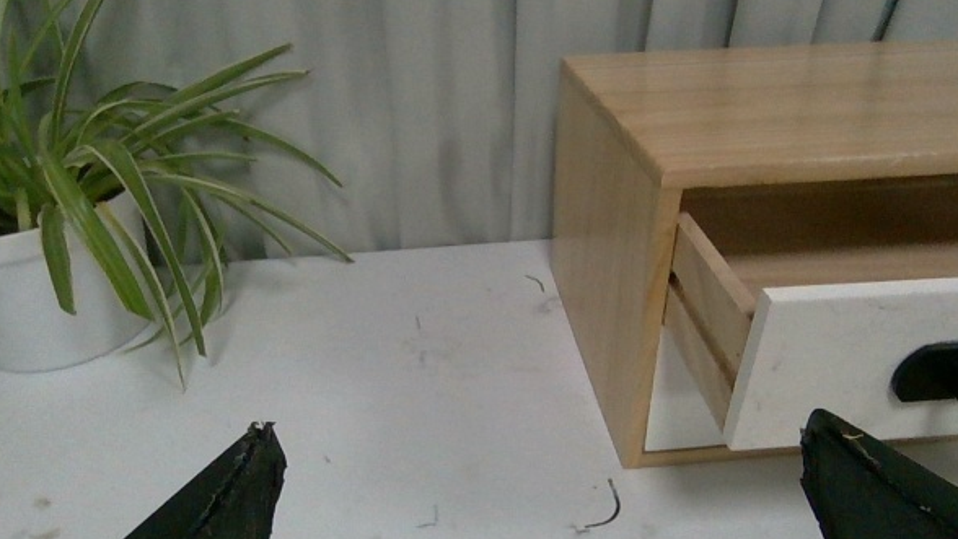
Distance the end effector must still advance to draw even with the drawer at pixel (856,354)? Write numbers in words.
Thirteen centimetres.
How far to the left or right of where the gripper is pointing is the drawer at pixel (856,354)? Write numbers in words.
Right by fifteen centimetres.
